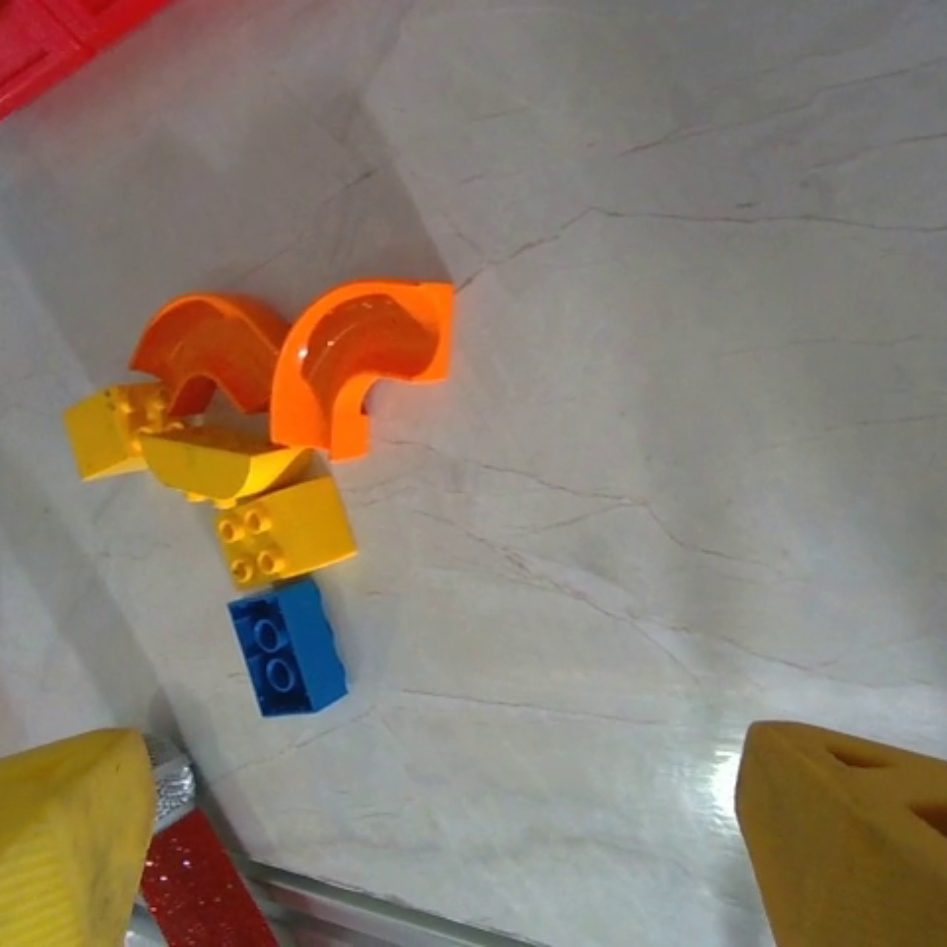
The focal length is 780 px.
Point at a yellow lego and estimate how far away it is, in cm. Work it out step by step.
Location: (285, 533)
Opposite edges: (271, 493), (299, 575)
Apparent span = sqrt((299 - 271)**2 + (575 - 493)**2) = 87 px
Actual span ~ 3.2 cm
Distance from the camera = focal length * actual span / apparent span = 780 * 3.2 / 87 = 28.7 cm
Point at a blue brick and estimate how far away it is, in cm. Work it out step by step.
Location: (285, 632)
Opposite edges: (271, 590), (309, 713)
Apparent span = sqrt((309 - 271)**2 + (713 - 590)**2) = 129 px
Actual span ~ 5.0 cm
Distance from the camera = focal length * actual span / apparent span = 780 * 5.0 / 129 = 30.2 cm
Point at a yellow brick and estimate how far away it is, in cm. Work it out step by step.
Location: (105, 425)
Opposite edges: (111, 386), (128, 472)
Apparent span = sqrt((128 - 111)**2 + (472 - 386)**2) = 88 px
Actual span ~ 3.6 cm
Distance from the camera = focal length * actual span / apparent span = 780 * 3.6 / 88 = 31.9 cm
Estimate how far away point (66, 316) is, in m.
0.375
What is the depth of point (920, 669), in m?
0.195
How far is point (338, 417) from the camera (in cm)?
26.7
